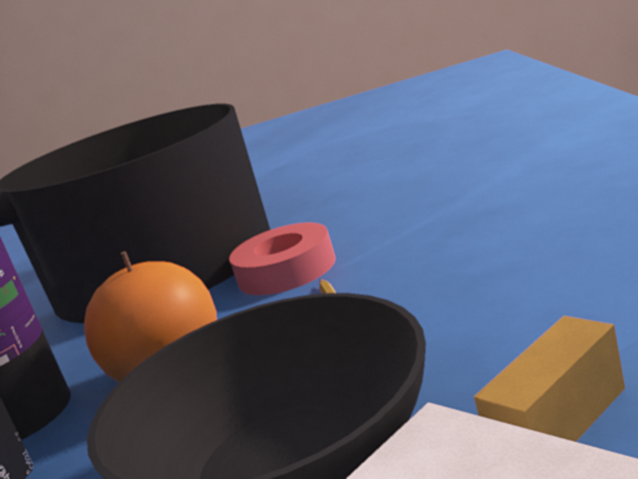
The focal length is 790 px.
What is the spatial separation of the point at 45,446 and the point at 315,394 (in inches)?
5.48

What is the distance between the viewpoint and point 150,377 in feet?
1.085

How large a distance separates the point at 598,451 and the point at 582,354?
65 millimetres

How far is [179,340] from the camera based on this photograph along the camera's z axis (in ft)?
1.126

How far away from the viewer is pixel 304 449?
12.13 inches

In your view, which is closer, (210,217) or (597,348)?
(597,348)

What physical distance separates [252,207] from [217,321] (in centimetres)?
19.8

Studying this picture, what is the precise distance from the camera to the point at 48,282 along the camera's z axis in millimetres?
519

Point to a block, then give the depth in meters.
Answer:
(558,380), 0.264 meters

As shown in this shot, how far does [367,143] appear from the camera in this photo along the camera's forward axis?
0.745 meters

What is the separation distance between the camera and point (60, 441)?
1.239 ft

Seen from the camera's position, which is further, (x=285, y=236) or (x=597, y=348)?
(x=285, y=236)

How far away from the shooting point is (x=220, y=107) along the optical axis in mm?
580

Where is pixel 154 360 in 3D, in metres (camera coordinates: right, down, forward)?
(-0.070, 0.051, 0.334)

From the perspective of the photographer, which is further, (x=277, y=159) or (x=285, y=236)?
(x=277, y=159)

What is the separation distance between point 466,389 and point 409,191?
27.4 centimetres

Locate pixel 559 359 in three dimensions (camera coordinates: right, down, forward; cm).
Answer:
(8.3, 4.2, 27.4)

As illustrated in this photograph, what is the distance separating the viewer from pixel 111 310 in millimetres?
372
